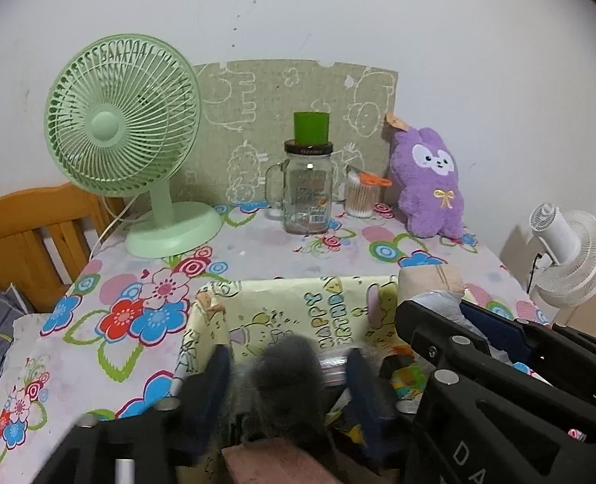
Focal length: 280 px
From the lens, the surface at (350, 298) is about 184 millimeters away.
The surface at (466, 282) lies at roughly 338 millimeters from the camera.
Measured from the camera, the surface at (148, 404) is 181 millimeters away.
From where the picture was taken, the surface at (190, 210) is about 462 millimeters away.
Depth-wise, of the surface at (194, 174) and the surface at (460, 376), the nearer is the surface at (460, 376).
